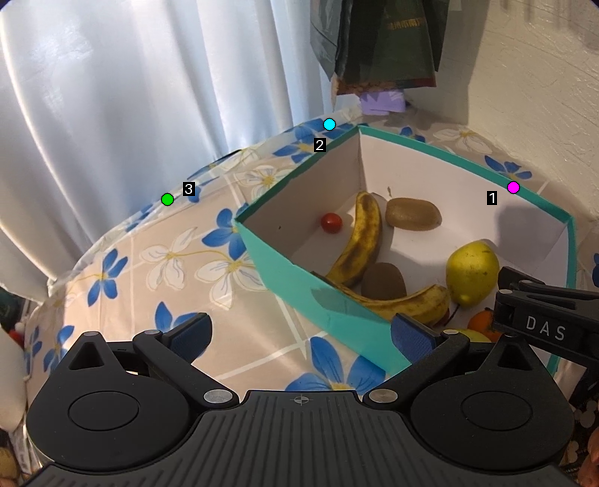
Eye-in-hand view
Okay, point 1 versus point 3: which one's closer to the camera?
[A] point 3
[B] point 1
[B]
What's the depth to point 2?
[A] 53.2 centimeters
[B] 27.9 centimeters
[A]
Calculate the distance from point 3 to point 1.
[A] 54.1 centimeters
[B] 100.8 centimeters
[A]
